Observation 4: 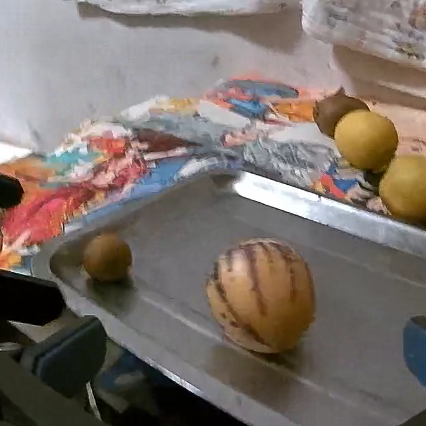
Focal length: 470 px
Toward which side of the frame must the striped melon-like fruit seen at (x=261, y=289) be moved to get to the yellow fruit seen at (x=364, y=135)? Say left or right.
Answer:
right
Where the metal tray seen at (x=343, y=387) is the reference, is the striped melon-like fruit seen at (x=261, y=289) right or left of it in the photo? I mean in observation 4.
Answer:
left
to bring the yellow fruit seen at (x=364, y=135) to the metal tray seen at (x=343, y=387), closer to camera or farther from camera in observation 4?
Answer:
closer
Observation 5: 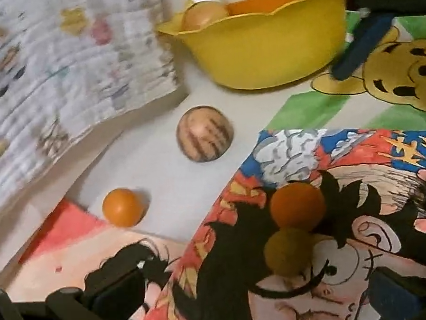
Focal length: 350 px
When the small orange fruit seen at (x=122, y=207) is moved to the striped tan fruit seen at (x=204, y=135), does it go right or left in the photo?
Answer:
right
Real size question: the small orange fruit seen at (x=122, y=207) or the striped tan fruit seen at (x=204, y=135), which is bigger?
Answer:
the striped tan fruit
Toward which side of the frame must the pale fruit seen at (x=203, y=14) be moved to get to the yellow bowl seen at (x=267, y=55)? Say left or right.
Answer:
right
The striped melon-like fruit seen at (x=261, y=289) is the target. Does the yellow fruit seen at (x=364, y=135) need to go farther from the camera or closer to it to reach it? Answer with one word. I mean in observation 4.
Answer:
closer
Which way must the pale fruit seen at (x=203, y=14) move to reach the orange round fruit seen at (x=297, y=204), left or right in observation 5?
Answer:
right
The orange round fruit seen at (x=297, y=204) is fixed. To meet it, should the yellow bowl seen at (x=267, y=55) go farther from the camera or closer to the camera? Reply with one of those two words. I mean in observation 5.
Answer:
closer
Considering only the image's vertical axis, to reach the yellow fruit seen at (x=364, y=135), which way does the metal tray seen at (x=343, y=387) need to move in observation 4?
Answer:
up
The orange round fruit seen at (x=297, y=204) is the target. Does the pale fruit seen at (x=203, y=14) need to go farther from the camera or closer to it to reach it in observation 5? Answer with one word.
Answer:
closer
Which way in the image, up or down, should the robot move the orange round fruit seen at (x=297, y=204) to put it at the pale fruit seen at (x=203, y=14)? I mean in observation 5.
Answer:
up
